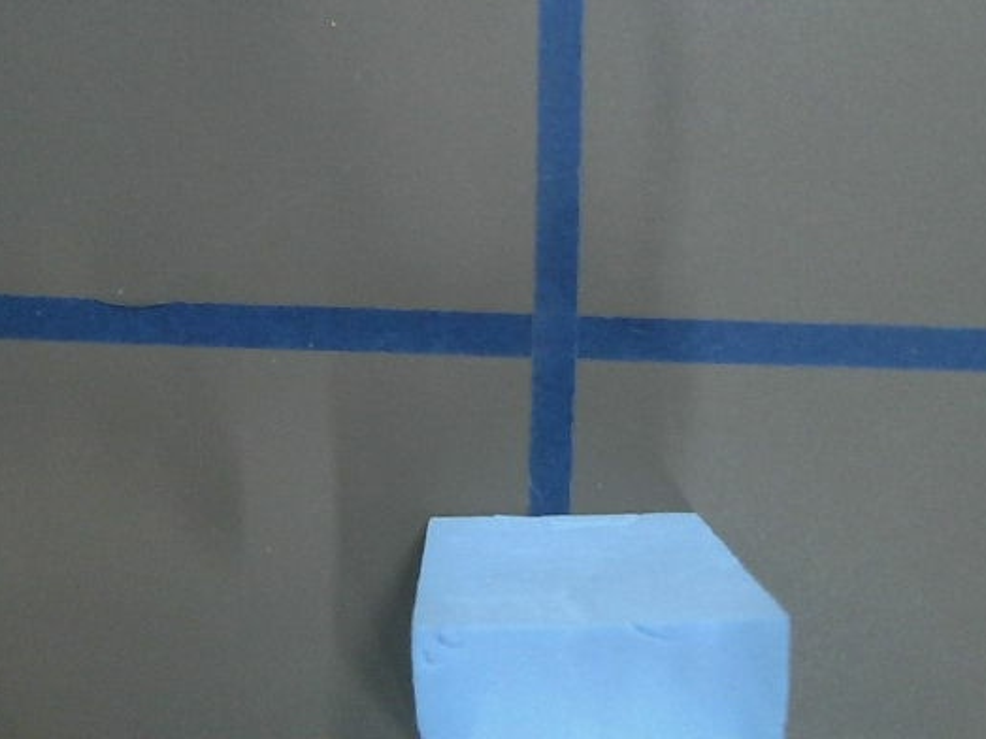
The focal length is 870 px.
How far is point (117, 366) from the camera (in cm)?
19.6
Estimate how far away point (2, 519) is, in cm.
19.7
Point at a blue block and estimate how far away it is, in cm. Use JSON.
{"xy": [566, 626], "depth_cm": 13.9}
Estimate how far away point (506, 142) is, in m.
0.195
